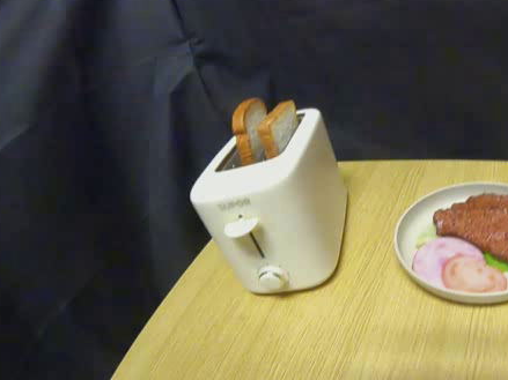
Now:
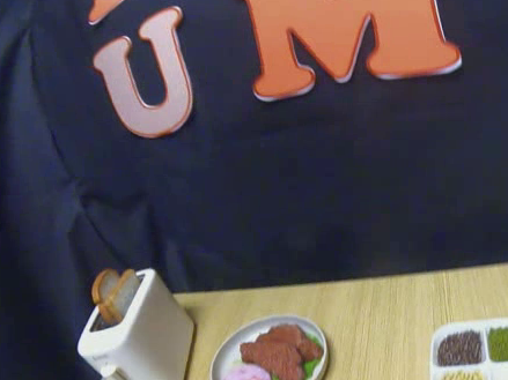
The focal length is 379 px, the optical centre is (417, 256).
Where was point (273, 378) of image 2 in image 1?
[488, 257]
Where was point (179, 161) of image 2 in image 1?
[347, 15]
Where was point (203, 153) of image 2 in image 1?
[383, 5]
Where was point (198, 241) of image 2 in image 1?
[336, 114]
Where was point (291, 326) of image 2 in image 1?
[501, 196]
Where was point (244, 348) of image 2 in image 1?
[441, 217]
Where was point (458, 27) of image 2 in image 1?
out of view
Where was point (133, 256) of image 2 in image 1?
hidden
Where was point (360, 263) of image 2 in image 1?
out of view
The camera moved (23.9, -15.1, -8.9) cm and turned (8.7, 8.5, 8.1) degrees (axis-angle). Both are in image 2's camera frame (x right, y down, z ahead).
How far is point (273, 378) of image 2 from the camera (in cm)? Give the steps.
In image 1: (488, 257)
Lens distortion: too large to triangulate
Depth ≈ 51.5 cm
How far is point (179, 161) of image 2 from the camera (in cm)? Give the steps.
In image 1: (347, 15)
Lens distortion: too large to triangulate
Depth ≈ 66.6 cm
